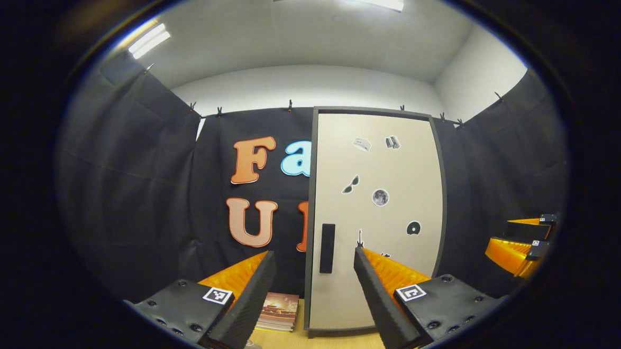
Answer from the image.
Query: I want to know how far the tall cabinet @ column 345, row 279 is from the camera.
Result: 13.7 inches
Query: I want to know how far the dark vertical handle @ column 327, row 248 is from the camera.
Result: 13.7 inches
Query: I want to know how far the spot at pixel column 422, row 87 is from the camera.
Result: 59.6 inches
